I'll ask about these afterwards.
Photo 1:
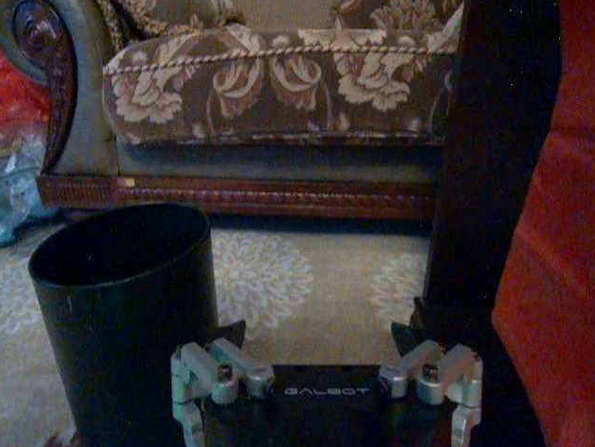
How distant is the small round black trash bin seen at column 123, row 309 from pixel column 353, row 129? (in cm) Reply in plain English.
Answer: About 62.4 centimetres.
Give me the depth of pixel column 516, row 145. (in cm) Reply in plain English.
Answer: It's 52.9 centimetres away.
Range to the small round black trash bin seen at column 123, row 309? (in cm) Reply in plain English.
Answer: That's 34.6 centimetres.
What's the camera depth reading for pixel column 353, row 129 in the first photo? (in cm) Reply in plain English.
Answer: Close to 79.9 centimetres.
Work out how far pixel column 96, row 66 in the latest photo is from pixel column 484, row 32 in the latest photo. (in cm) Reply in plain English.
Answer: Around 97.1 centimetres, point to point.
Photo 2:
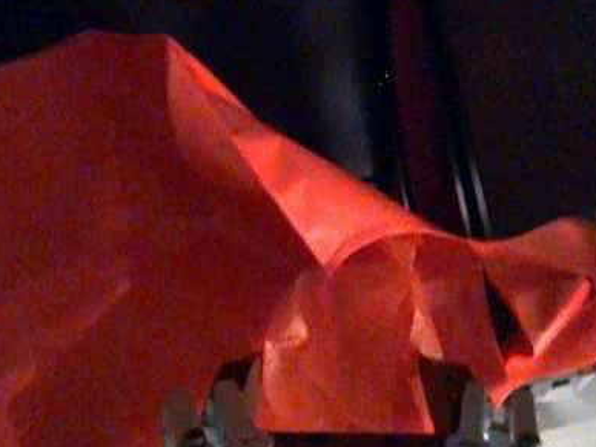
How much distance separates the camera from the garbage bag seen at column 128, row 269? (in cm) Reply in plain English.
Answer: I'd say 26.1 centimetres.
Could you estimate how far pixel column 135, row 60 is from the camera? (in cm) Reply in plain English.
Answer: 27.7 centimetres from the camera.
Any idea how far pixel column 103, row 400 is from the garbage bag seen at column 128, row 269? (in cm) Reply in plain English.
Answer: Estimated: 5.1 centimetres.
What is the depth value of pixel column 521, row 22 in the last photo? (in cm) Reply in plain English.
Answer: Around 30.4 centimetres.
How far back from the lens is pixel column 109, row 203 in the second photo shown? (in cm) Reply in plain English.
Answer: That's 27.4 centimetres.
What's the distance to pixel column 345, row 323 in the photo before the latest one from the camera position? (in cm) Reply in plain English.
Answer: 70.8 centimetres.
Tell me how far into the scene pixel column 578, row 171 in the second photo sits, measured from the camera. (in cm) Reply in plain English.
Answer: The depth is 28.0 centimetres.
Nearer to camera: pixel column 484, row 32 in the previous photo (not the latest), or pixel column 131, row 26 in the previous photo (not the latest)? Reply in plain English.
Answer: The closer one is pixel column 484, row 32 in the previous photo (not the latest).
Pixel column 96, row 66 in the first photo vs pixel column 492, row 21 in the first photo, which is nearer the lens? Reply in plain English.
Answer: Pixel column 492, row 21 in the first photo is nearer the lens.
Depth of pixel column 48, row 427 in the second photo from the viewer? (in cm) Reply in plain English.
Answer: Depth: 23.3 centimetres.
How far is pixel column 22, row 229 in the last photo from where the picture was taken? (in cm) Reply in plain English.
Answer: About 27.1 centimetres from the camera.
